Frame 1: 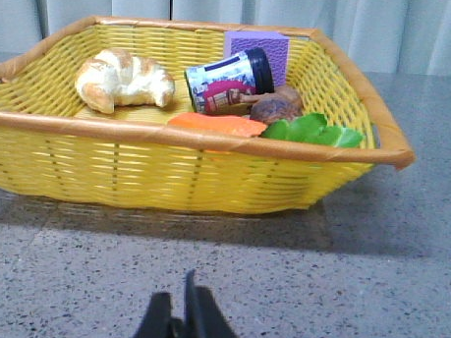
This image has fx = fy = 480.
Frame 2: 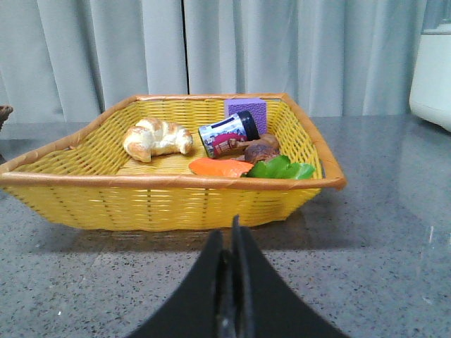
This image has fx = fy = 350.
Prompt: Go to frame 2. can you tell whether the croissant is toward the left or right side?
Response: left

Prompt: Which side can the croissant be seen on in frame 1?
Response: left

